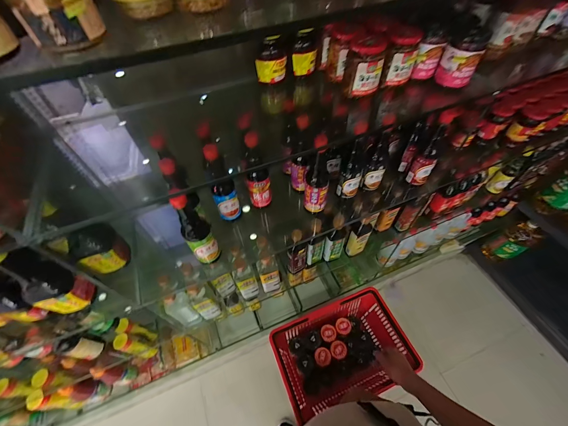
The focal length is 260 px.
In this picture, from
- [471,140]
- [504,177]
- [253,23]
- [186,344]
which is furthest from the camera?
[186,344]

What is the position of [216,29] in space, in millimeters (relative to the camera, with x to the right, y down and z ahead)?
(-87, -237, 332)

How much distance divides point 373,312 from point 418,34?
40.09 inches

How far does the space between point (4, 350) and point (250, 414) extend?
1.152 meters

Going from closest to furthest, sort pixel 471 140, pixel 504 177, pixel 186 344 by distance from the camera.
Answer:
pixel 471 140 → pixel 504 177 → pixel 186 344

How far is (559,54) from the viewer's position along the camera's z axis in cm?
66.8

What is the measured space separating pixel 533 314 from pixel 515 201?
2.524ft

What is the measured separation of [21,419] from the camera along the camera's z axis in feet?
3.198

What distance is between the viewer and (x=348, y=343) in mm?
1133

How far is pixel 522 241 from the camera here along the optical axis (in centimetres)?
150.6

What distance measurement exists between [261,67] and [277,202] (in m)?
0.588

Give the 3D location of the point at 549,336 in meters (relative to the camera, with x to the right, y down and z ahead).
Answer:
(1.578, 0.735, 1.530)

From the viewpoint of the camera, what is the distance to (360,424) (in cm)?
46.0

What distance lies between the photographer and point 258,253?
82.7 centimetres

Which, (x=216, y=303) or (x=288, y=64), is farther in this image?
(x=216, y=303)

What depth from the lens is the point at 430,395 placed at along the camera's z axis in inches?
21.23

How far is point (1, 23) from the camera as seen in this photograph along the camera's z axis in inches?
9.10

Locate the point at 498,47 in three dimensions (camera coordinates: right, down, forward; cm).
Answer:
(48.3, -37.2, 57.9)

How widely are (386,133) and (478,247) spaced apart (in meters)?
1.602

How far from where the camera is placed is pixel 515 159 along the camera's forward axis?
1.041 metres

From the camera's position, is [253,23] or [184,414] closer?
[253,23]

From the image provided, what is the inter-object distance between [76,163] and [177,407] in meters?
1.395
